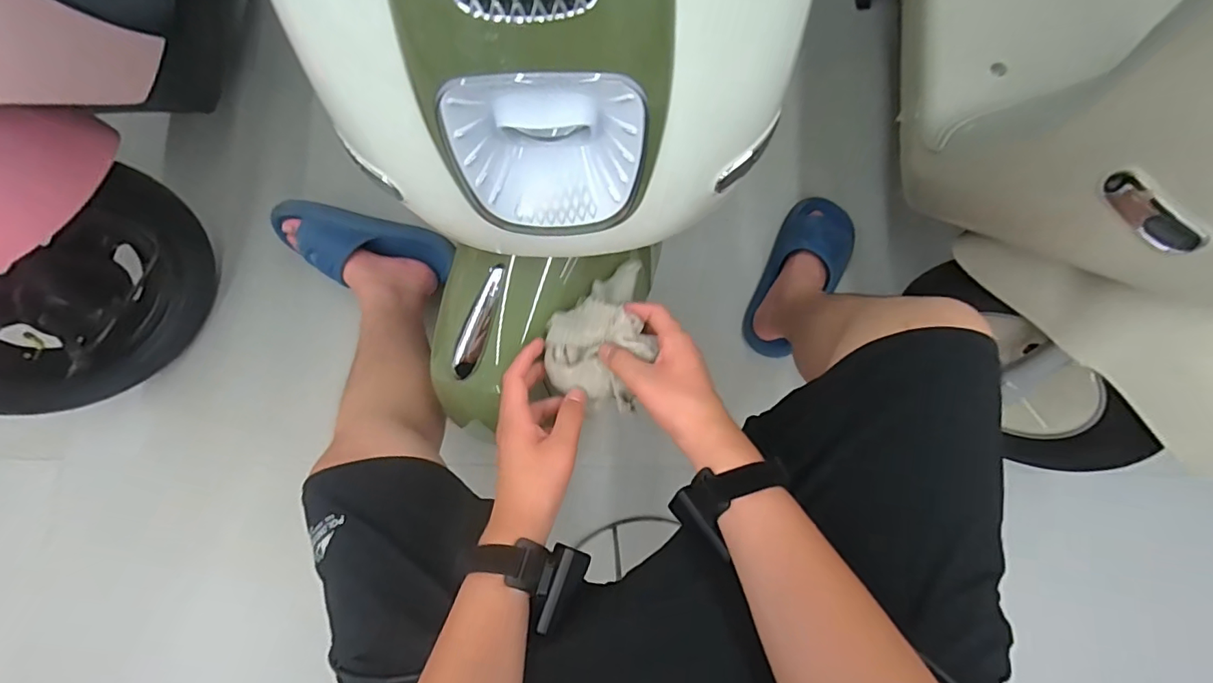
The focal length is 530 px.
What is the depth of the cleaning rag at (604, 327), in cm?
50.4
